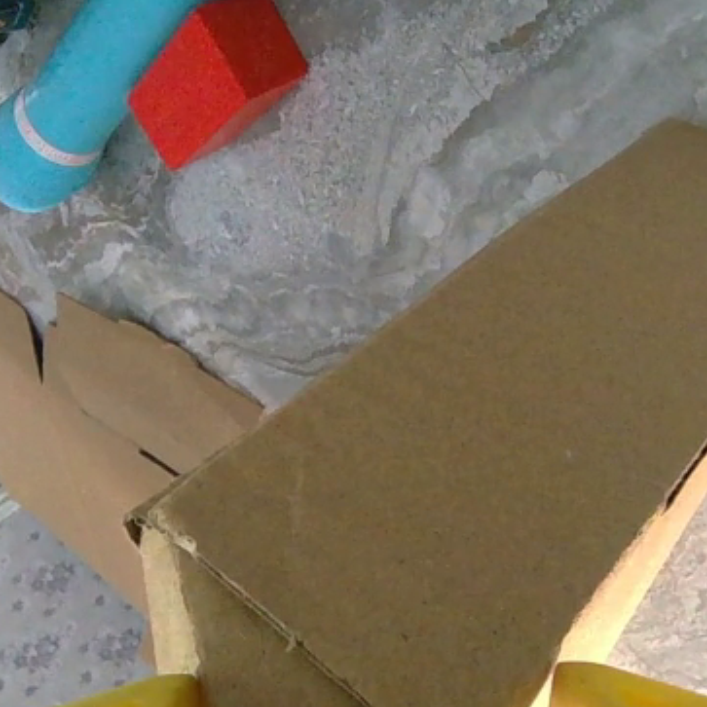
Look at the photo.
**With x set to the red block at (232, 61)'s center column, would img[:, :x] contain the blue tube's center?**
yes

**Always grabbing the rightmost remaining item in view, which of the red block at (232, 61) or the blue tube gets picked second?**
the blue tube

